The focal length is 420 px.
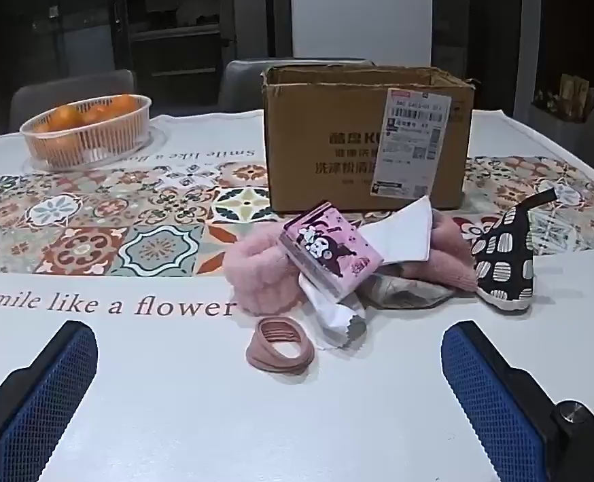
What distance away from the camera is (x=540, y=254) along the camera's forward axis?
39.7cm

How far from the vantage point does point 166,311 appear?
340 millimetres

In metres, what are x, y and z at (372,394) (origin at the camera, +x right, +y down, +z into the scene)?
(0.052, 0.106, 0.271)

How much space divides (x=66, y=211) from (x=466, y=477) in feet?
1.737

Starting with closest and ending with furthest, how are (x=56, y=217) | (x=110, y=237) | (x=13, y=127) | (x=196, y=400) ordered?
1. (x=196, y=400)
2. (x=110, y=237)
3. (x=56, y=217)
4. (x=13, y=127)

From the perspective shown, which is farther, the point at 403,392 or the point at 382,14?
the point at 382,14

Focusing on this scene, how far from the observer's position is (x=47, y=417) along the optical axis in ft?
0.250

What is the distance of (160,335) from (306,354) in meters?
0.118

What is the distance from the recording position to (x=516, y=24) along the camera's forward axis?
2.426 metres

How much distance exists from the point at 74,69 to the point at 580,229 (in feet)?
6.432

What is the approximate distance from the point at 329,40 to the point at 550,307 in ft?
4.781

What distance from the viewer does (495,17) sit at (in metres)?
2.708

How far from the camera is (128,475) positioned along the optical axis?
0.211 m

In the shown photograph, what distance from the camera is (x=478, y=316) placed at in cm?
32.9

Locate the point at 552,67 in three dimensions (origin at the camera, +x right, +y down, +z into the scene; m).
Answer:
(1.736, -1.105, 2.235)

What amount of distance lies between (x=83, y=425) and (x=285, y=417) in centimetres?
13.8

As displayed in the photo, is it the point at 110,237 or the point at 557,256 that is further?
the point at 110,237

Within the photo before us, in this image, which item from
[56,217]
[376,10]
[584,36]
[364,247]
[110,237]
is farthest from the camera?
[584,36]

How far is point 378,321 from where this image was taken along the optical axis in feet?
1.084

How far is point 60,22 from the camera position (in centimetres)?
147.3

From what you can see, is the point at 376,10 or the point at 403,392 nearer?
the point at 403,392

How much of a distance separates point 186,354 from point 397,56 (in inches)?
62.21

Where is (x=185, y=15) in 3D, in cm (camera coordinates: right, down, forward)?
(-98.2, -201.9, 326.3)
